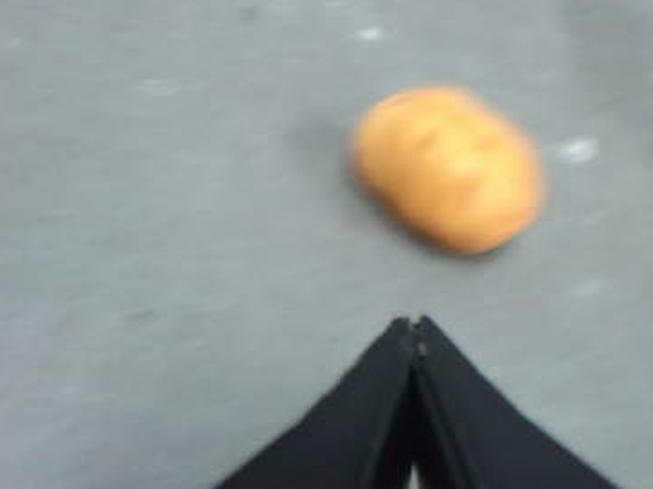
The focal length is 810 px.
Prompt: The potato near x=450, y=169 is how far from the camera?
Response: Approximately 33.4 centimetres.

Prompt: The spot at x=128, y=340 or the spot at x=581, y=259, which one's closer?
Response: The spot at x=128, y=340.

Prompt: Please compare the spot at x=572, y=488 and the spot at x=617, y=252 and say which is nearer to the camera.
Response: The spot at x=572, y=488.

